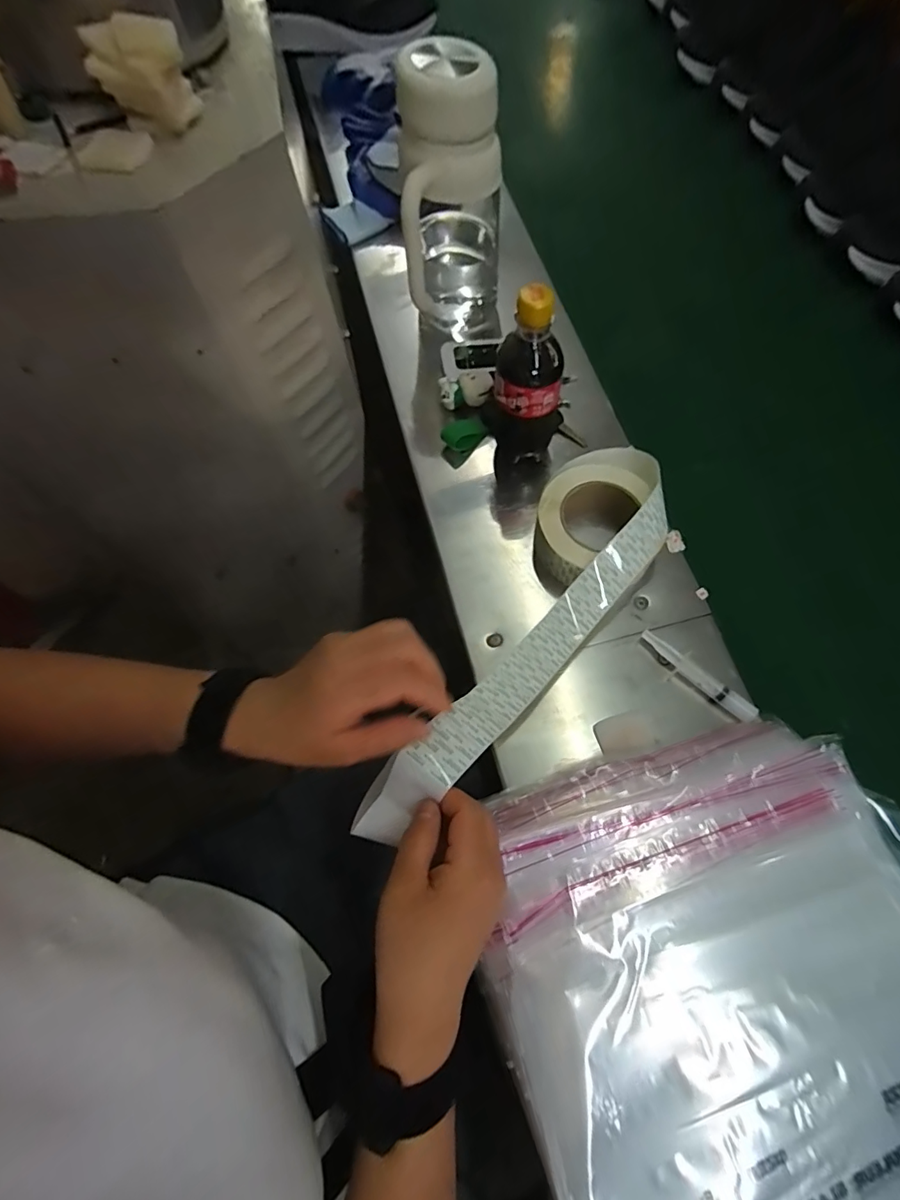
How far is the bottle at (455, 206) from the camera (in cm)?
50.0
